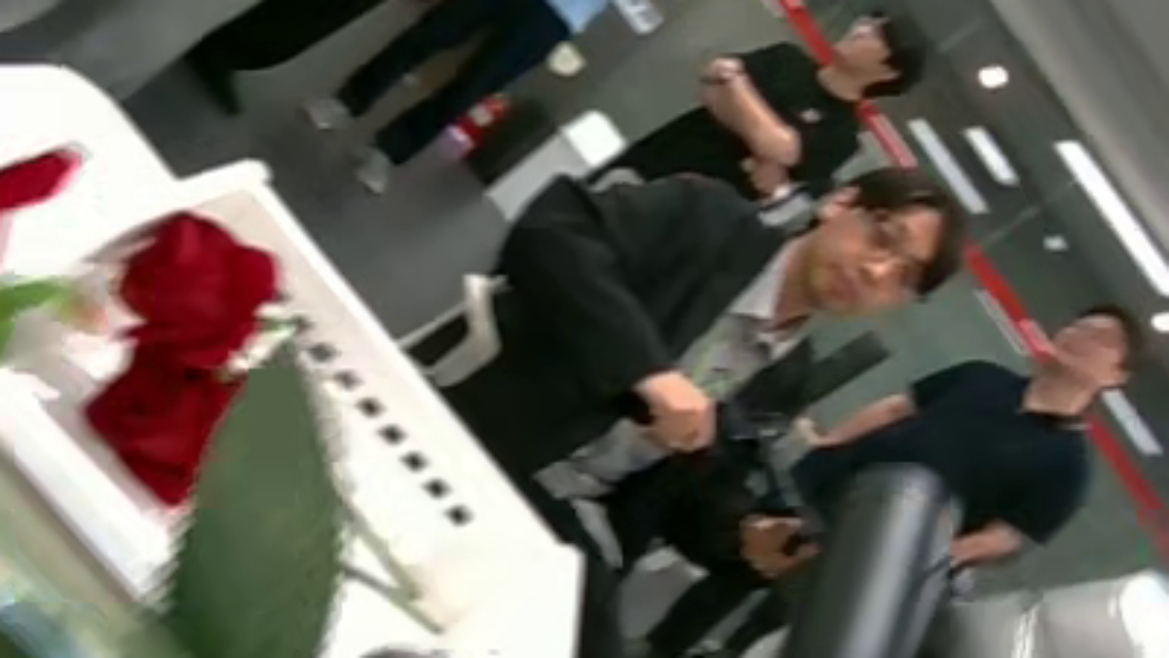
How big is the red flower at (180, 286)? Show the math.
Actual size ~ 7.6 cm
Opposite edges: (131, 258), (253, 328)
Apparent size = sqrt((253 - 131)**2 + (328 - 258)**2) = 141 px
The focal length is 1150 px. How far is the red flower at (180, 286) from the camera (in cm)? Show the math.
Depth = focal length * actual size / apparent size = 1150 * 7.6 / 141 = 62.0 cm
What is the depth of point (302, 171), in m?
3.605
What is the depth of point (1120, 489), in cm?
484.0
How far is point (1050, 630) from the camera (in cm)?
29.9
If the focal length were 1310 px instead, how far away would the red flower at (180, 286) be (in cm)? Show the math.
Depth = focal length * actual size / apparent size = 1310 * 7.6 / 141 = 70.6 cm
